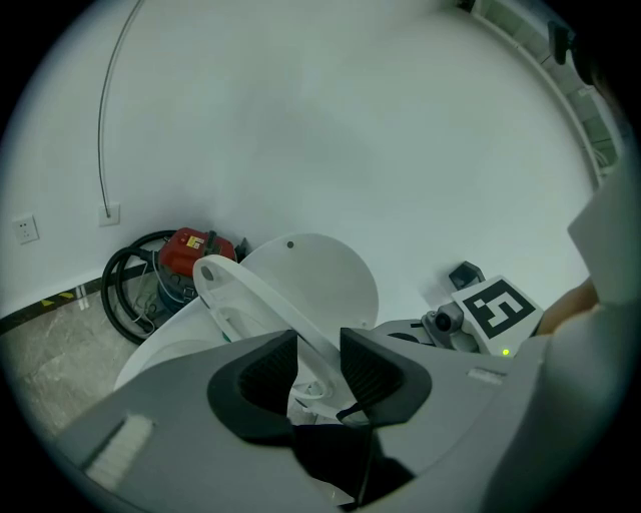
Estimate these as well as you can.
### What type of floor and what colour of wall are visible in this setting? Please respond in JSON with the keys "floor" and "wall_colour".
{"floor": "grey tile", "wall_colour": "white"}

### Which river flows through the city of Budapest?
The Danube flows through Budapest.

### What distance is the lid seen at 322,277 from the camera at? Tell me briefly.
Looks like 0.338 meters.

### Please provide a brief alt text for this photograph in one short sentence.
A gripper with dark jaws is positioned before a white toilet with its lid raised, beside a white wall.

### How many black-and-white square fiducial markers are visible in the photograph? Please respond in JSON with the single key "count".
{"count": 1}

